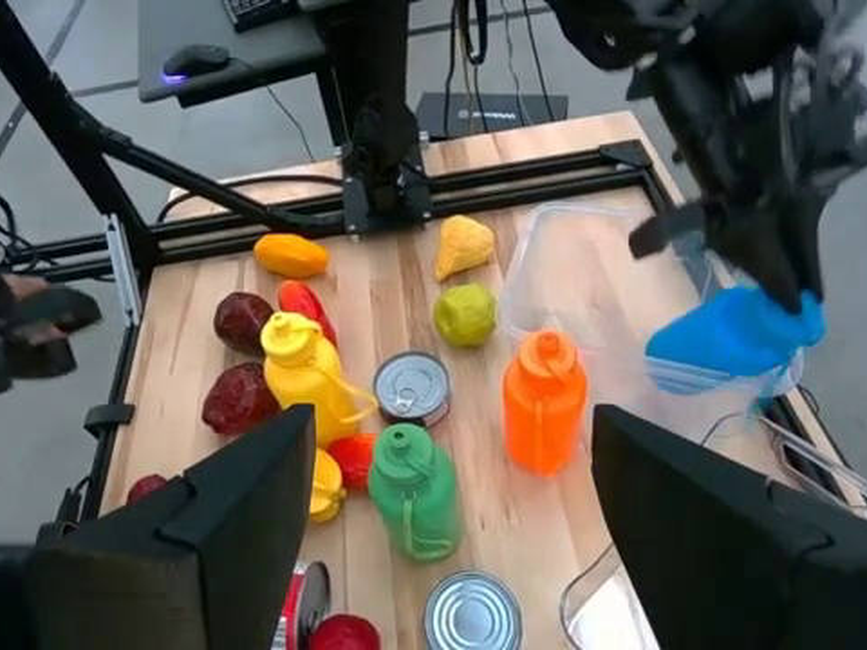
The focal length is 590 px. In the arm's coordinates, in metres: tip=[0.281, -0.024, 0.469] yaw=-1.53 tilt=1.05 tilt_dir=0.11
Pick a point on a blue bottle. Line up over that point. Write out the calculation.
Blue bottle: pixel (732, 334)
Where the gripper would land: below the picture
Gap right in the picture ≈ 0.223 m
Gap up in the picture ≈ 0.234 m
Picture right, in the arm's axes = (cos(yaw), sin(yaw)) = (cos(-1.53), sin(-1.53)) = (0.041, -0.999)
Picture up, in the arm's axes = (-sin(yaw), cos(yaw)) = (0.999, 0.041)
Move = gap right × picture right + gap up × picture up = 0.223 × (0.041, -0.999) + 0.234 × (0.999, 0.041) = (0.243, -0.213) m
New position = tip + move = (0.281, -0.024) + (0.243, -0.213) = (0.524, -0.237) m
Length of the move = √(0.243² + (-0.213)²) = 0.323 m
Lined up before the move (within 0.02 m)? 0.323 ≥ 0.02, so no
